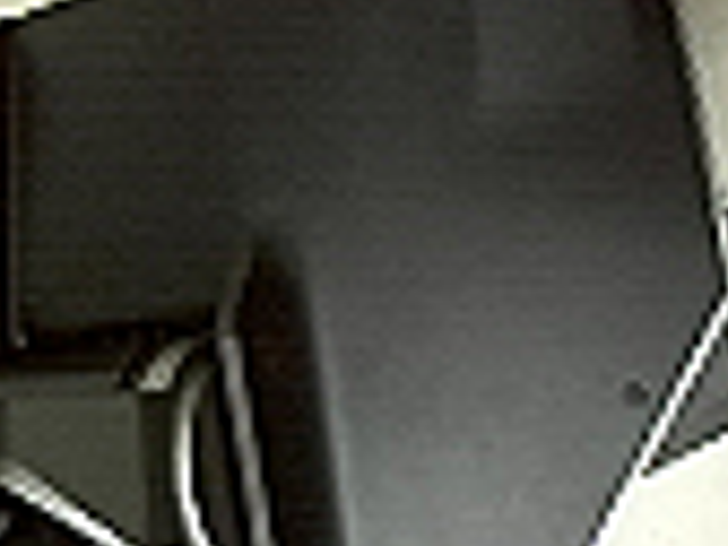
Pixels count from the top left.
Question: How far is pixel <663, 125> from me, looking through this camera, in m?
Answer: Depth: 0.384 m.

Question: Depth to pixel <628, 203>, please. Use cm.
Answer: 38.8 cm, roughly.

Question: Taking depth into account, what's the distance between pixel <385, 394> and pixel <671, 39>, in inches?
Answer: roughly 8.4 in

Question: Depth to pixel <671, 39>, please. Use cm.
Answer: Looks like 38.3 cm.

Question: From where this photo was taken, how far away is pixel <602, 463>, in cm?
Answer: 38.7 cm from the camera.

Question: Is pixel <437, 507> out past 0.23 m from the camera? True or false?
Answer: true

